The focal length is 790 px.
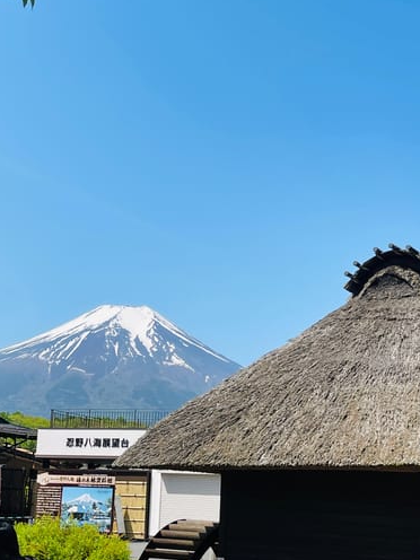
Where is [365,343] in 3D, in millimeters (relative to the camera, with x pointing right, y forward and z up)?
(2166, 11146, -889)

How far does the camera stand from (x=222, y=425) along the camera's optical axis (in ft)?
35.0

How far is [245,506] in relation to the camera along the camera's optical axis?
10929mm

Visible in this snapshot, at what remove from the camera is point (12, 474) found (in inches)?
1055

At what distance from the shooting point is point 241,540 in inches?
429

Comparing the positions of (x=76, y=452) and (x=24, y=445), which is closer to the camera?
(x=76, y=452)

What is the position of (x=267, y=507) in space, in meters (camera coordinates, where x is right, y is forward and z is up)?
(0.77, 10.78, -3.07)

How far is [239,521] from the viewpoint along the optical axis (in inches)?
430

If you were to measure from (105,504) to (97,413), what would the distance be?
10.0 metres

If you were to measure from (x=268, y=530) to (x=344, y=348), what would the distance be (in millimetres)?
2689

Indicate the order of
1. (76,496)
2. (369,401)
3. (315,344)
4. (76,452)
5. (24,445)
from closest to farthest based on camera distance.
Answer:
(369,401), (315,344), (76,496), (76,452), (24,445)

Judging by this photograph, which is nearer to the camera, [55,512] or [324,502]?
[324,502]

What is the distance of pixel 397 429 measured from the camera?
9098 mm

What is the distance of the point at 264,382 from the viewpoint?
11.3 meters

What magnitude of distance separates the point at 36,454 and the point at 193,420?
20.5 m

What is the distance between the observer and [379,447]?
8.92m

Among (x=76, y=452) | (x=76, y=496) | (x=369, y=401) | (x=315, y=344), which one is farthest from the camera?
(x=76, y=452)

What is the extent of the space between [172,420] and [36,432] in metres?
17.5

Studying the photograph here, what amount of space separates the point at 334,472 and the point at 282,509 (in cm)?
89

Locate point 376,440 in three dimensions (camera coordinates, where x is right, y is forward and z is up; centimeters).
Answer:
(188, 903, -181)

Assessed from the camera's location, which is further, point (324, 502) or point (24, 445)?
point (24, 445)

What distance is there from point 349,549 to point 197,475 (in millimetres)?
17371

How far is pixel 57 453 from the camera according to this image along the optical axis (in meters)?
30.0
